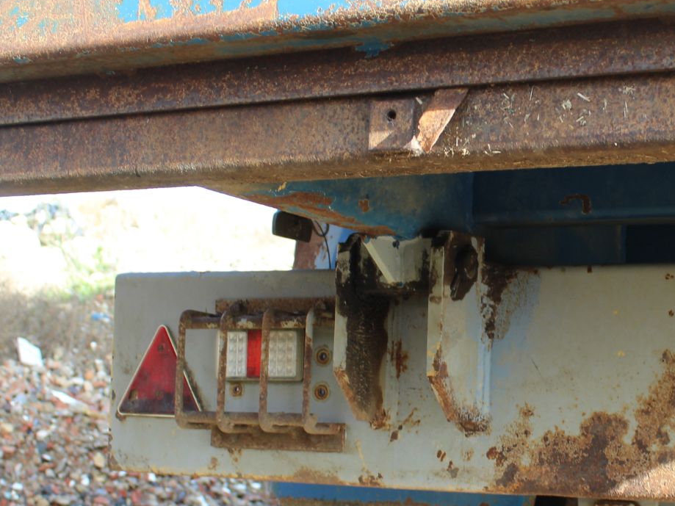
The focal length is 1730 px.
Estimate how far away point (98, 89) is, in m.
1.938
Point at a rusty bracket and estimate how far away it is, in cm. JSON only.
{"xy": [264, 417], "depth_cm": 236.8}
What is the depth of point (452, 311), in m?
2.286
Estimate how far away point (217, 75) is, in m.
1.888
